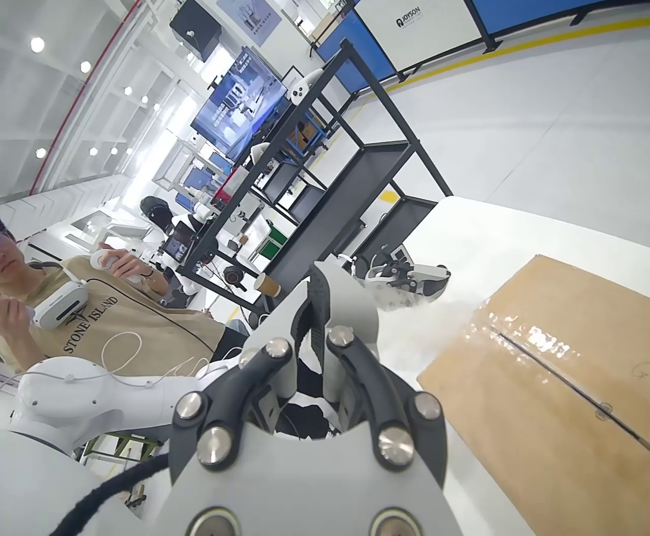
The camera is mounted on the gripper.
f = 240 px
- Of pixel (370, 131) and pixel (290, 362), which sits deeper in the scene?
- pixel (370, 131)
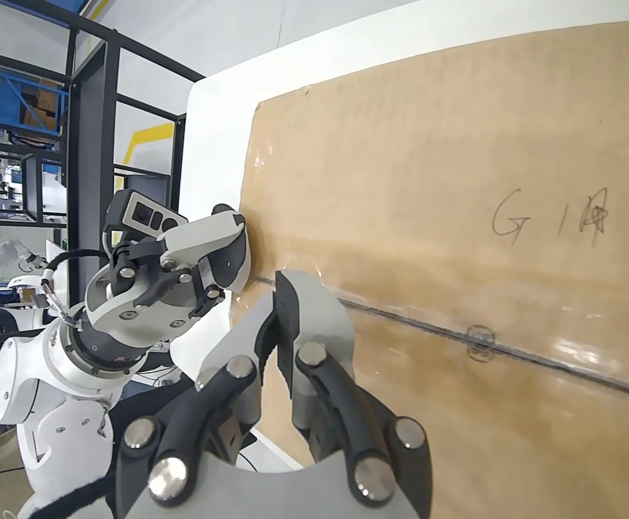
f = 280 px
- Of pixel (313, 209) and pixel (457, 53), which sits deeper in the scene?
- pixel (313, 209)
